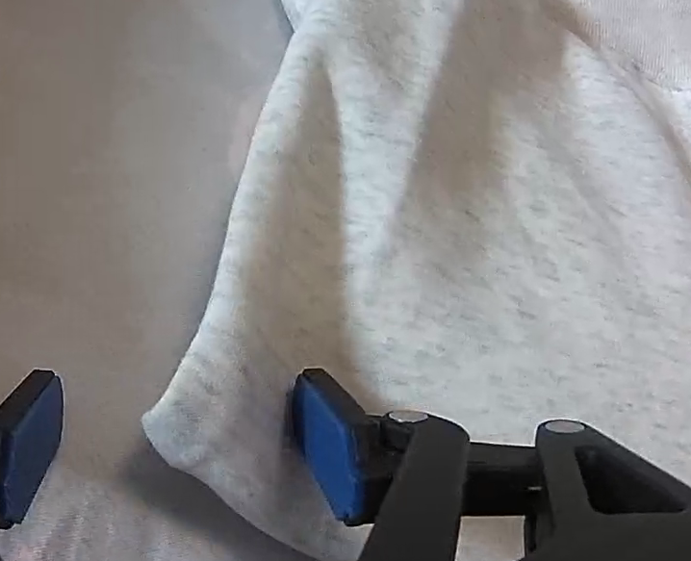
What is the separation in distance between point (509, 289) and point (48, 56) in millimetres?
156

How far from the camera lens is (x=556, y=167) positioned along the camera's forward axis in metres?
0.234

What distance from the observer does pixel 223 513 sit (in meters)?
0.163

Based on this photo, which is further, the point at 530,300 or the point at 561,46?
the point at 561,46

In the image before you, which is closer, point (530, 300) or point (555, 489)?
point (555, 489)

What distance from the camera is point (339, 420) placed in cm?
11.7

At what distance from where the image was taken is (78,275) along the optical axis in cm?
17.5

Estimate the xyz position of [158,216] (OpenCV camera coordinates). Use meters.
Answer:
(-0.051, -0.017, 0.192)

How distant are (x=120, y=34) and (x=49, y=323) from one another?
107mm

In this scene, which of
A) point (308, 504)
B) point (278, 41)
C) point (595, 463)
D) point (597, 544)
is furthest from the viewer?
point (278, 41)

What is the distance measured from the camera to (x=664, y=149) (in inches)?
10.19

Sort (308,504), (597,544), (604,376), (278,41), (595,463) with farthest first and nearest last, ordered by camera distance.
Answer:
(278,41)
(604,376)
(308,504)
(595,463)
(597,544)

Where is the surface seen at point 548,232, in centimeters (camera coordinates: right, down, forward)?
(6.4, -1.4, 21.8)

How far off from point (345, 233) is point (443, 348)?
38 mm

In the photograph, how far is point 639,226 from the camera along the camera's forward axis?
0.769 ft

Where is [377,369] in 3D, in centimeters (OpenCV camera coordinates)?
(0.8, 2.1, 16.9)

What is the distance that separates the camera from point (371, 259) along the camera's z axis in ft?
0.588

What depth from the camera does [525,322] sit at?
0.198m

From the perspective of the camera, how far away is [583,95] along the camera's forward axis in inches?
10.44

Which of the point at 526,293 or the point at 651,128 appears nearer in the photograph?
the point at 526,293

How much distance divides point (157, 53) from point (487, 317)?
13.4 centimetres

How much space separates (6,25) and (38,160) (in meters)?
0.056

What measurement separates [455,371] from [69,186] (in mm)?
114
